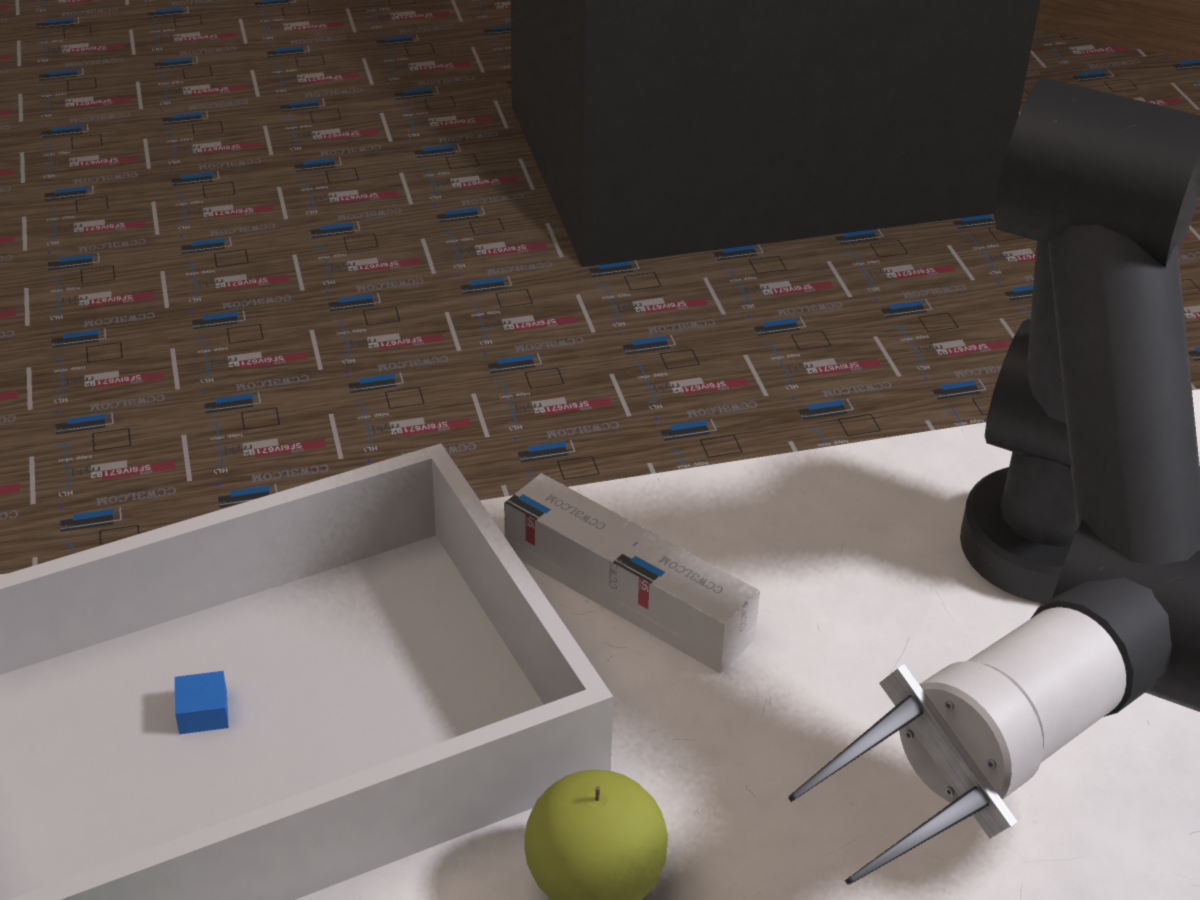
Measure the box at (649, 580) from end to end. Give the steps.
Physical span: about 19.4 cm
Endpoints: (508, 500), (753, 639)
Span in the image = sqrt((753 - 508)^2 + (639 - 500)^2) = 282 px
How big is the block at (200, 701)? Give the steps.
Physical span: about 3.6 cm
Endpoints: (197, 674), (204, 730)
Span in the image = sqrt((204 - 197)^2 + (730 - 674)^2) = 56 px
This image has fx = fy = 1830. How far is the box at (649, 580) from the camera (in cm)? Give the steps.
Distance from the camera = focal length * physical span / span in the image = 1830 * 19.4 / 282 = 125.9 cm
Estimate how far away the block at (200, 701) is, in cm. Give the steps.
Distance from the camera = focal length * physical span / span in the image = 1830 * 3.6 / 56 = 117.6 cm
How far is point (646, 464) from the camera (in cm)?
278.9
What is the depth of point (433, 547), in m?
1.287
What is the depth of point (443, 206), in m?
3.332
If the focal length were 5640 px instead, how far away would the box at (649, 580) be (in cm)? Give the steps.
Distance from the camera = focal length * physical span / span in the image = 5640 * 19.4 / 282 = 388.0 cm
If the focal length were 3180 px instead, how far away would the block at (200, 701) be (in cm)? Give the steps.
Distance from the camera = focal length * physical span / span in the image = 3180 * 3.6 / 56 = 204.4 cm
